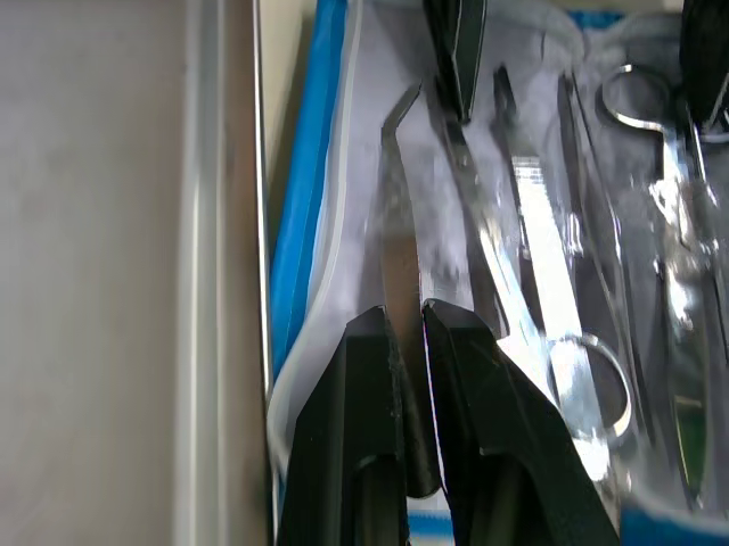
Input: Distance, the spot at 188,201 to the slim bent-tipped instrument at 399,284? A rough figure will do. Say it as you would aloud.
Output: eight centimetres
Input: Distance of the spot at 46,460 relative to the spot at 668,150? A rough figure will do. Say it as you would aloud.
Output: twenty-one centimetres
Input: How big is the depth gap between the spot at 188,201 and the slim bent-tipped instrument at 399,284? A rough figure will do. Say it as you would aloud.
Output: four centimetres
Input: Estimate, in the real 3D scene, the distance from the spot at 645,263 to the spot at 349,378. A rough figure will do. Say it as you would aloud.
Output: eleven centimetres
